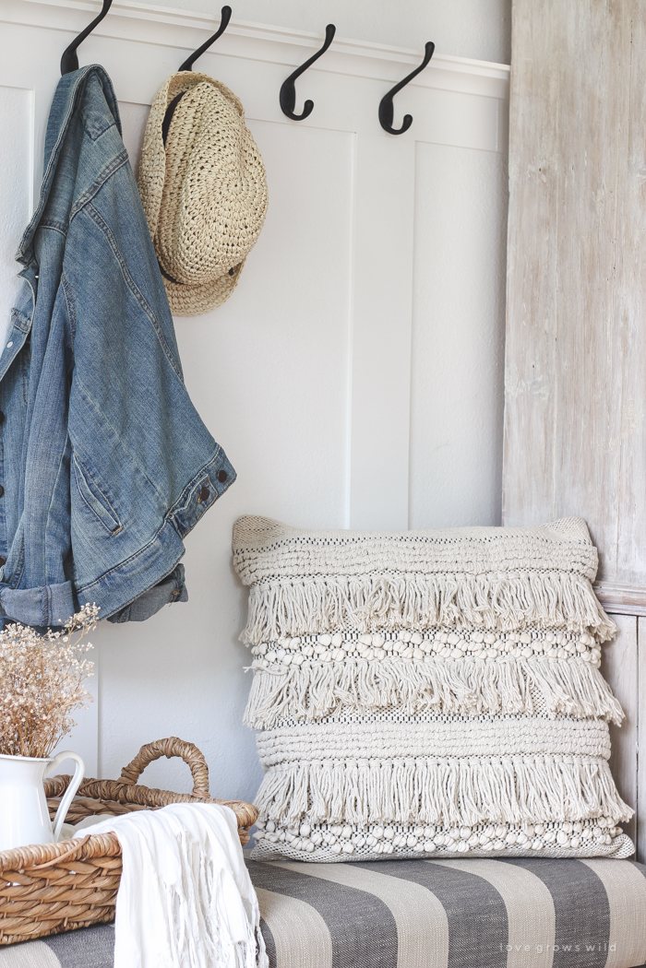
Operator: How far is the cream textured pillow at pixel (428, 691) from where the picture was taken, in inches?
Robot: 67.4 in
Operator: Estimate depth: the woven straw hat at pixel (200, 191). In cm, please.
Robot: 170.7 cm
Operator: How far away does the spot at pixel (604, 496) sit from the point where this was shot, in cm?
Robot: 184.5 cm
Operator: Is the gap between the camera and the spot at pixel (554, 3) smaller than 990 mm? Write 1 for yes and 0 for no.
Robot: 0
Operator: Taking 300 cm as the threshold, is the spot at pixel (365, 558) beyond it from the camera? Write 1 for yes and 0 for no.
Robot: 0
